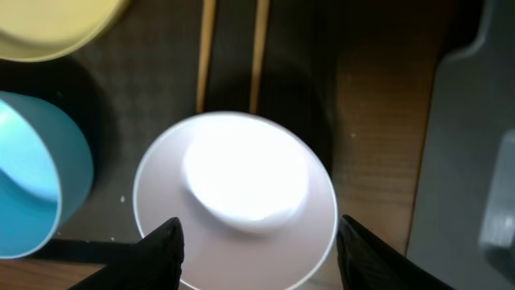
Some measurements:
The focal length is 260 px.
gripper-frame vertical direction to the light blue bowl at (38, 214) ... down
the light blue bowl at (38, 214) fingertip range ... 8.5in
